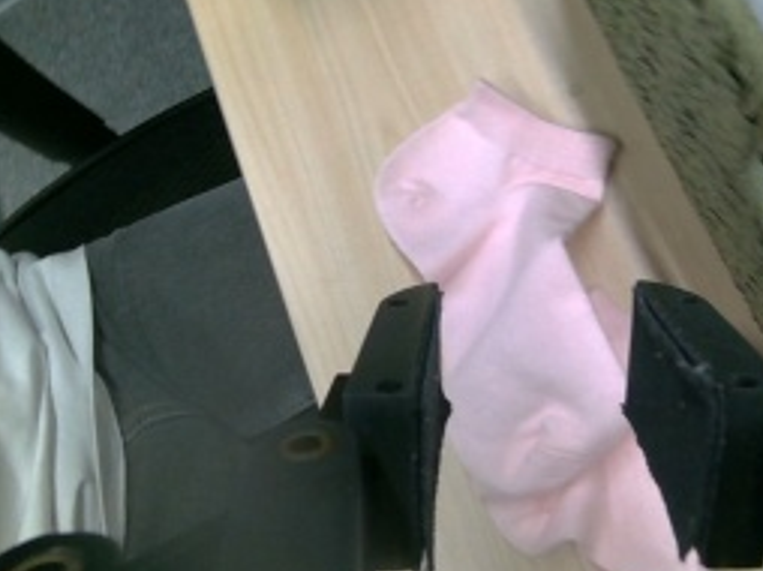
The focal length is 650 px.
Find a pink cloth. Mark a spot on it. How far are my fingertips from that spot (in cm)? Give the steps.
Where the fingertips would meet: at (530, 347), depth: about 11.2 cm
Pink cloth: at (491, 184), depth: about 26.4 cm
Ahead = object depth - fingertip depth = 26.4 - 11.2 = 15.2 cm
Right of the fingertips: about -0.4 cm
Down from the fingertips: about -5.4 cm
Straight-line distance = sqrt(ahead^2 + right^2 + down^2) = sqrt(15.2^2 + (-0.4)^2 + (-5.4)^2) = 16.1 cm
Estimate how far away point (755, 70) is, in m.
0.131
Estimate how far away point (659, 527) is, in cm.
23.5
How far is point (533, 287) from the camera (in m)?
0.257
